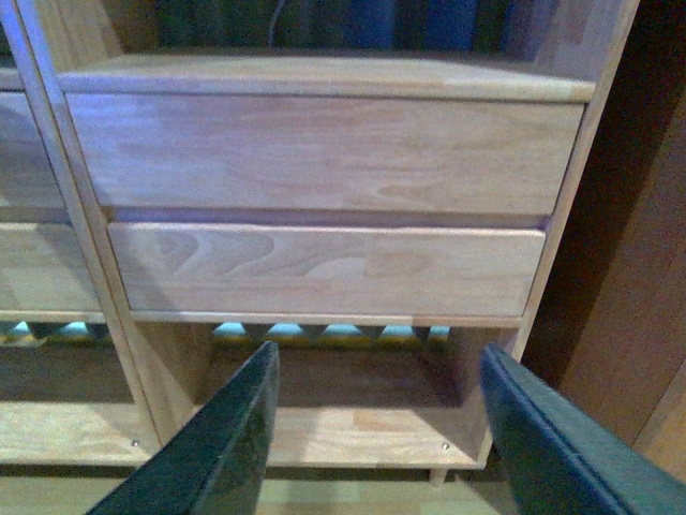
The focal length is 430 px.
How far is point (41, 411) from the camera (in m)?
0.856
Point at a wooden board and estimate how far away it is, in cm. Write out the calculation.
Position in the image: (229, 152)
Edge pixels: (84, 150), (567, 159)
Span in the image = sqrt((567 - 84)^2 + (159 - 150)^2) = 483 px
True span: about 53.1 cm
Depth = focal length * true span / span in the image = 430 * 53.1 / 483 = 47.3 cm
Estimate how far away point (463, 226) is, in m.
0.521
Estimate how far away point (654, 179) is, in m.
0.521
